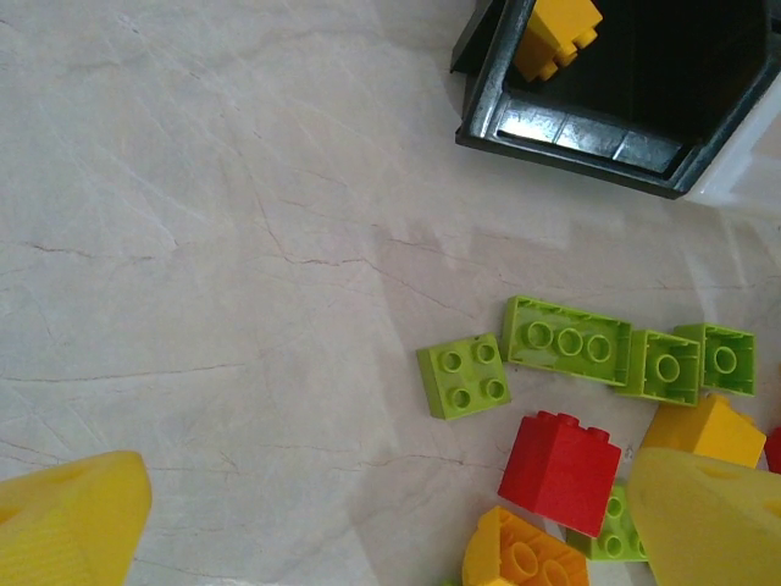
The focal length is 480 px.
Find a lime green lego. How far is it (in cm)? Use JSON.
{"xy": [461, 371], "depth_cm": 20.6}
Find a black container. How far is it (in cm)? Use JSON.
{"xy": [654, 97], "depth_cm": 25.2}
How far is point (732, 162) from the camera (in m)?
0.221
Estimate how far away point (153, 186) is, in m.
0.208
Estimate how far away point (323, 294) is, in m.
0.217
